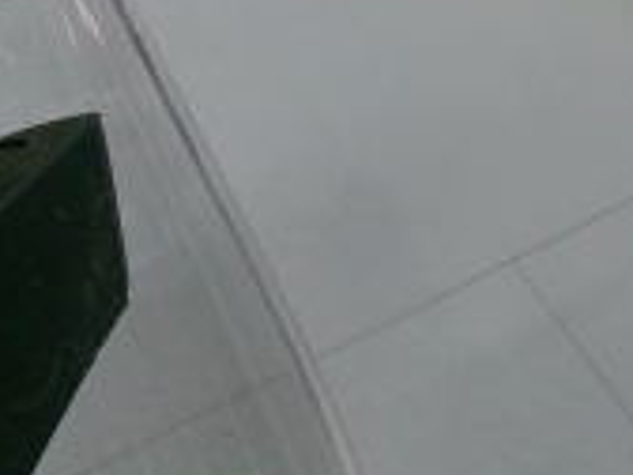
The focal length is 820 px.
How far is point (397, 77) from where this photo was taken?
0.801ft

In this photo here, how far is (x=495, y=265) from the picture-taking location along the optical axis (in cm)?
20.3

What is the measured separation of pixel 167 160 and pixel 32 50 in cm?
6.7

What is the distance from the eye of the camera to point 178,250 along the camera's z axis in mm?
216

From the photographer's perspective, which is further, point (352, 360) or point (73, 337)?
point (352, 360)

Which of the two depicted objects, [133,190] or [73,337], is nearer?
[73,337]

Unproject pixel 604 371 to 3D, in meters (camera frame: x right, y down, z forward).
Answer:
(0.067, 0.031, 0.183)

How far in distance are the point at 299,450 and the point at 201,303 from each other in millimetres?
46

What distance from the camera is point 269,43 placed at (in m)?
0.258

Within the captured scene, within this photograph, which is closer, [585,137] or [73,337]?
[73,337]

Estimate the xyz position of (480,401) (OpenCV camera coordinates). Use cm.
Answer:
(3.8, 3.7, 18.3)

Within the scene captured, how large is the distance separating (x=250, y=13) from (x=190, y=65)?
28 millimetres

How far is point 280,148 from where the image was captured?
0.233m

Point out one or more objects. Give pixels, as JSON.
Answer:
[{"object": "clear plastic tray", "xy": [194, 243]}]

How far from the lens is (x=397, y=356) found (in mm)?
192

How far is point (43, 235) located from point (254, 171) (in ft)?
0.476

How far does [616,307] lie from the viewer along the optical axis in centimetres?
19.2

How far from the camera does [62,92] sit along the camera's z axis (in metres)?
0.255
